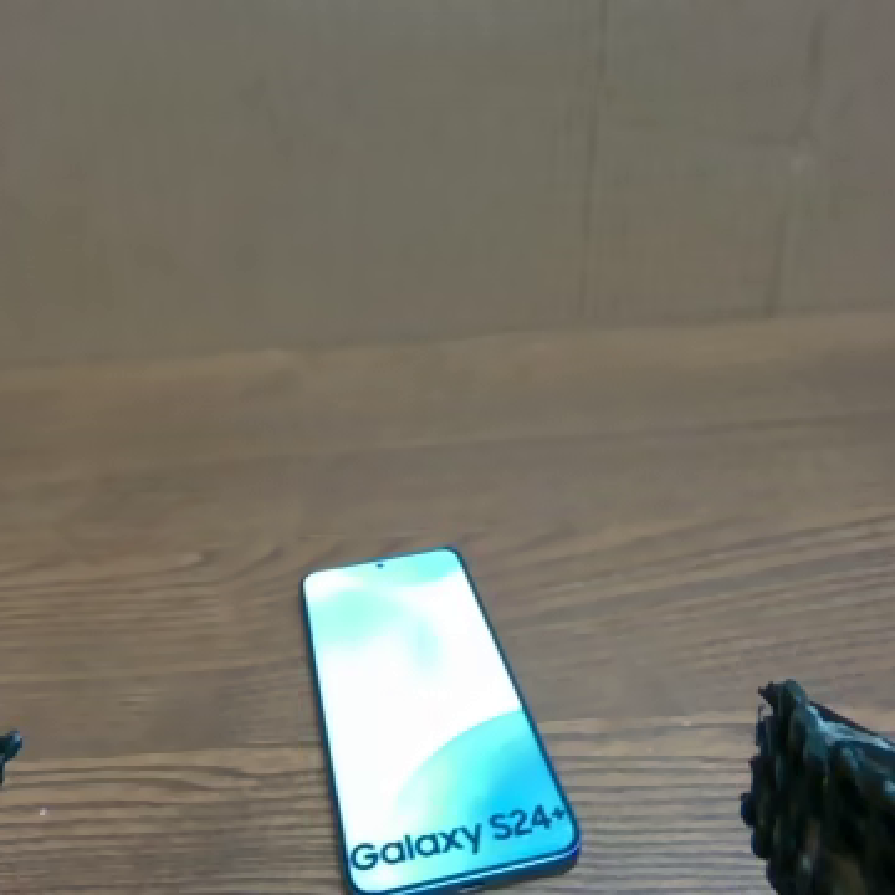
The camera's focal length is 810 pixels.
### gripper pushed 21 centimetres where it points... still short of the phone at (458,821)? Answer yes or no.
No

### The phone on the left side of the tool? Answer yes or no.
No

### In the gripper frame, how far must I translate up or down so I'm aligned with the phone? Roughly is fine. Spell it out.
Down by fifteen centimetres

